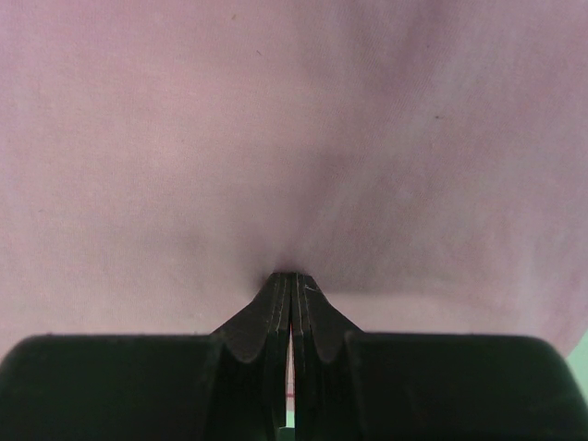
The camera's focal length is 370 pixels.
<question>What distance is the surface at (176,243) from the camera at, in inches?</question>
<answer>I'd estimate 5.3 in.</answer>
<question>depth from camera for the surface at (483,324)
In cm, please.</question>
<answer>The camera is 16.3 cm from the surface at (483,324).</answer>
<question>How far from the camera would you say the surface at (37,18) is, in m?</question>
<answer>Approximately 0.092 m.</answer>
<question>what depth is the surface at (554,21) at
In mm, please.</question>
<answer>Somewhere near 94 mm.</answer>
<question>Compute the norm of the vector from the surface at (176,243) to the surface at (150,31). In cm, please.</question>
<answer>Somewhere around 7.1 cm.</answer>
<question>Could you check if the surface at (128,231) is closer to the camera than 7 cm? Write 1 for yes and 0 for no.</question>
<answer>0</answer>
